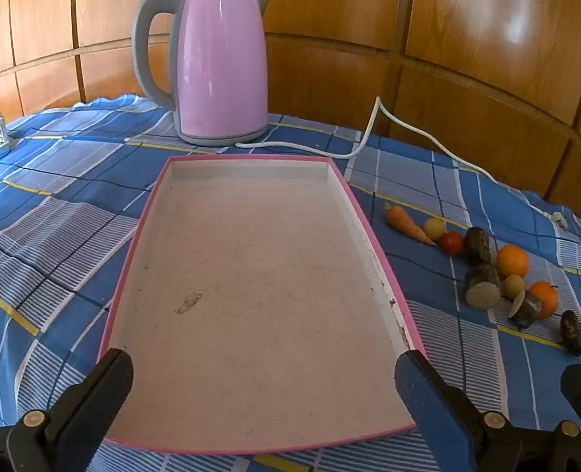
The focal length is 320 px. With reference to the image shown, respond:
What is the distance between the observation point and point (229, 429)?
0.150m

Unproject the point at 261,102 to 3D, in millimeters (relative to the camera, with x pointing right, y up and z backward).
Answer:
(-39, 200, -440)

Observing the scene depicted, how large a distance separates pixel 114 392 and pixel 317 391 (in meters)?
0.127

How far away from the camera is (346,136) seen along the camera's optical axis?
0.510 metres

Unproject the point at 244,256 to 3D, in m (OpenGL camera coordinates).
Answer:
(-0.038, -0.017, -0.260)

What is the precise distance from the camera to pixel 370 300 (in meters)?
0.234

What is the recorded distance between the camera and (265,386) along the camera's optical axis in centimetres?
17.4

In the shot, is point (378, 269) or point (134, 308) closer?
point (134, 308)

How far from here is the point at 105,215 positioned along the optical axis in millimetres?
293

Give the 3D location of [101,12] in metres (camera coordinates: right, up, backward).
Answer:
(-0.432, 0.556, -0.514)

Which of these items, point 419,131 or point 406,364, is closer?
point 406,364

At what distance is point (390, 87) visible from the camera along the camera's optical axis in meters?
0.502

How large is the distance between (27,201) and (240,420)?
38.6 centimetres

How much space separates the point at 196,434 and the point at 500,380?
0.740ft

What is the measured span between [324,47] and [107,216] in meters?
0.454

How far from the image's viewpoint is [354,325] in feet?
0.708

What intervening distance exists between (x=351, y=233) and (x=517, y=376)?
0.203 m

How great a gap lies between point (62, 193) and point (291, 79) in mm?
436

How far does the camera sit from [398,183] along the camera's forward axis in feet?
1.350

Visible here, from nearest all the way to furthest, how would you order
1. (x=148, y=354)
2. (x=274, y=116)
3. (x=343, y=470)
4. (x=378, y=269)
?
(x=343, y=470), (x=148, y=354), (x=378, y=269), (x=274, y=116)

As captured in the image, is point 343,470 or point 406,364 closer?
point 406,364

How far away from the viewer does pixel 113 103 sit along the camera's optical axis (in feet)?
2.069

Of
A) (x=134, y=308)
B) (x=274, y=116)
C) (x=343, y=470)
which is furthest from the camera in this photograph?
(x=274, y=116)
